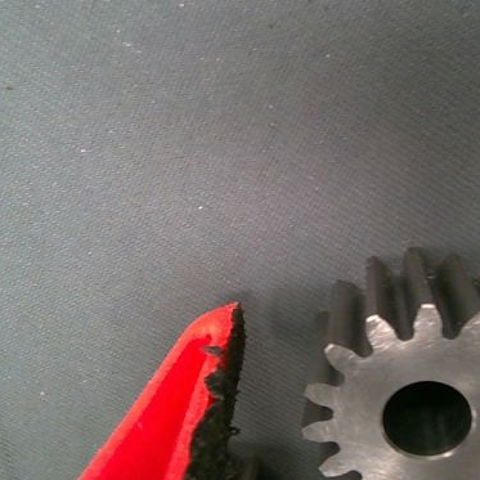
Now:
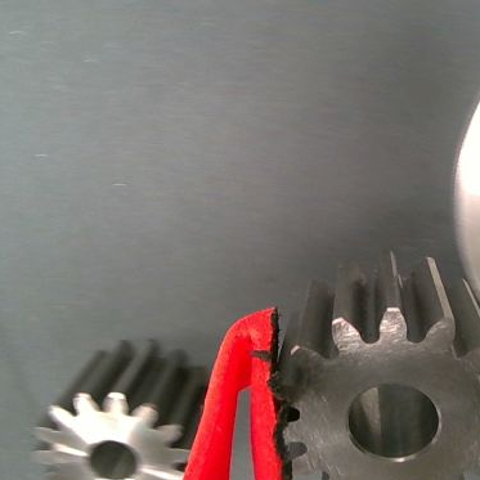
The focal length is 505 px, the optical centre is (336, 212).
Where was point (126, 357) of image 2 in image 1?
hidden
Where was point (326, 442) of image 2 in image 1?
moved
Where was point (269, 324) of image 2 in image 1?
on the gripper
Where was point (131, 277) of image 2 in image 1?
hidden
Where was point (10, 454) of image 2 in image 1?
out of view
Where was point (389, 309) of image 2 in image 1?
on the gripper
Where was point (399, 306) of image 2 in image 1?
on the gripper
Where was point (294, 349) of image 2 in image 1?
on the gripper
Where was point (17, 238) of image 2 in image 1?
[30, 276]
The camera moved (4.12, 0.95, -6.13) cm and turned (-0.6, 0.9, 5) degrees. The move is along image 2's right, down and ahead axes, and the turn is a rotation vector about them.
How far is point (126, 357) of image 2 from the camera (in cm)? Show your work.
In image 1: hidden, so can't triangulate
Depth ≈ 17.8 cm
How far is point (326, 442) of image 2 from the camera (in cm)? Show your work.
In image 1: it moved, so can't triangulate
Depth ≈ 8.2 cm
